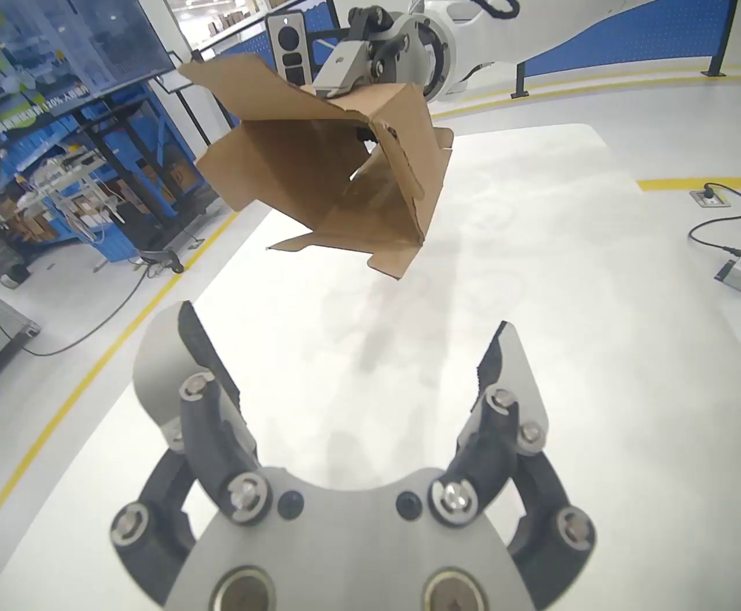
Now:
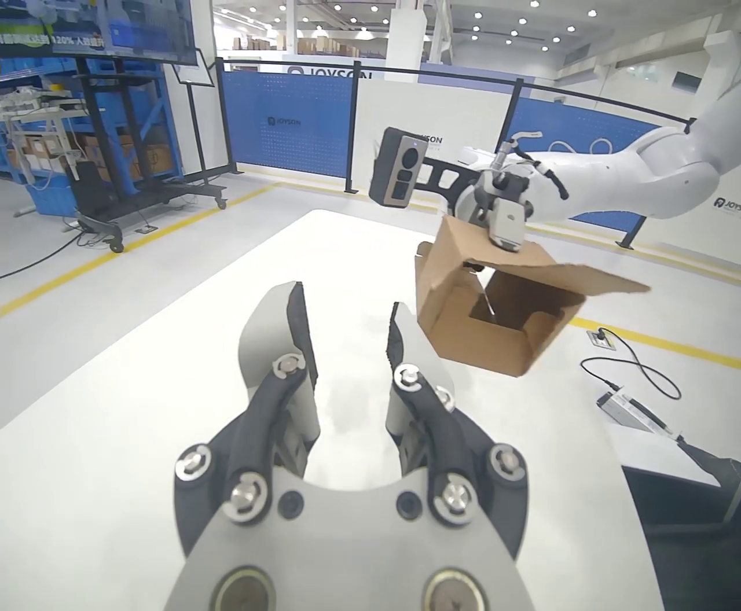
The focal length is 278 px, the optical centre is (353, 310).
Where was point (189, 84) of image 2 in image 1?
[177, 91]
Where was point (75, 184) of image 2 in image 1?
[124, 227]
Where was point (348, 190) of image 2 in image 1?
hidden
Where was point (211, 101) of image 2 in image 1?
[204, 98]
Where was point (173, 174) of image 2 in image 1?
[200, 184]
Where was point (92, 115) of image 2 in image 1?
[109, 159]
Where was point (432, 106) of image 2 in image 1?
out of view
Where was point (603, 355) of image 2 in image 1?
[715, 216]
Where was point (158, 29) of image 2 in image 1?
[126, 51]
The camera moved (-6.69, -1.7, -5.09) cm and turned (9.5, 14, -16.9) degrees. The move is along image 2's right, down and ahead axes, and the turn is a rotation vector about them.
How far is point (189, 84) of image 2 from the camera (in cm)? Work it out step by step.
Same point in image 1: (177, 91)
Lens distortion: too large to triangulate
Depth by eye ≈ 224.2 cm
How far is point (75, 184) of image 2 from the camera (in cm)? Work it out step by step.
Same point in image 1: (124, 227)
Lens distortion: too large to triangulate
Depth by eye ≈ 153.8 cm
